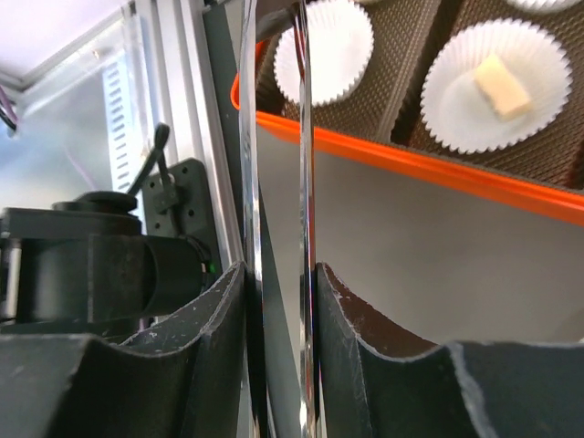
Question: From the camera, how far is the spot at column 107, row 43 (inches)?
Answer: 15.7 in

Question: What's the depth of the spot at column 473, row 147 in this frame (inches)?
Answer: 7.8 in

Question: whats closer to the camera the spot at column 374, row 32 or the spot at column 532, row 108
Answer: the spot at column 532, row 108

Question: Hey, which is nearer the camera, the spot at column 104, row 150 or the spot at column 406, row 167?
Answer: the spot at column 406, row 167

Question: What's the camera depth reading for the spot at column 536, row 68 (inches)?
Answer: 7.4 in

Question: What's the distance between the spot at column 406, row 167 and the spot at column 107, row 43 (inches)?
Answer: 14.8 in

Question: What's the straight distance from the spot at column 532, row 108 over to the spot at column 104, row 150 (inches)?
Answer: 15.1 in

